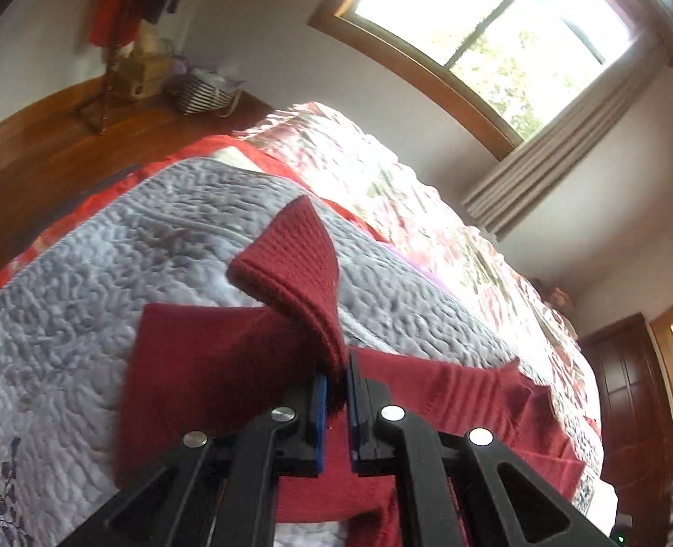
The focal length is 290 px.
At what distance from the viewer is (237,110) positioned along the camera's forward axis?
64.15 inches

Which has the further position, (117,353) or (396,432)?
(117,353)

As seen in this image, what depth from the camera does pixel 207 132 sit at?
4.594ft

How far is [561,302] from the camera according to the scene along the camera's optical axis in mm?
1490

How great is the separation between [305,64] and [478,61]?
1.049 metres

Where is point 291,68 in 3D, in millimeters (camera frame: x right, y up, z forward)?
(-289, 1324, 1470)

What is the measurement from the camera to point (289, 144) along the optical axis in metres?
0.818

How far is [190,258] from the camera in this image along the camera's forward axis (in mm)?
260

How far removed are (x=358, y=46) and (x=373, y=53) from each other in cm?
10.2

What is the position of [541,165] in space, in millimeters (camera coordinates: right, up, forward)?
(1138, 614, 1203)

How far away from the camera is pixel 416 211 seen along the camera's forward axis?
0.994 meters

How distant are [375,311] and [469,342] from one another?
159 mm

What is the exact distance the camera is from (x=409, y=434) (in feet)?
0.205

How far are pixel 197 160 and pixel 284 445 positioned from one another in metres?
0.471

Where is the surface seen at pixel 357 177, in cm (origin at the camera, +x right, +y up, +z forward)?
(7.1, 31.8, 90.8)

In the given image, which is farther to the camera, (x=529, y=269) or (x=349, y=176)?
(x=529, y=269)

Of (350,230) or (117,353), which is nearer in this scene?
(117,353)

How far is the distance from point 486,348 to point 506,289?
32.41 inches

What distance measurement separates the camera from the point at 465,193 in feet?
5.211

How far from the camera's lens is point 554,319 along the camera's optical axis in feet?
3.770

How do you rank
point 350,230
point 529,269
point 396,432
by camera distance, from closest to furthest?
point 396,432
point 350,230
point 529,269

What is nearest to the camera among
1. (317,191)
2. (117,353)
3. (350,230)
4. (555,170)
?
(117,353)

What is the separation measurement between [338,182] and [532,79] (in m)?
1.451
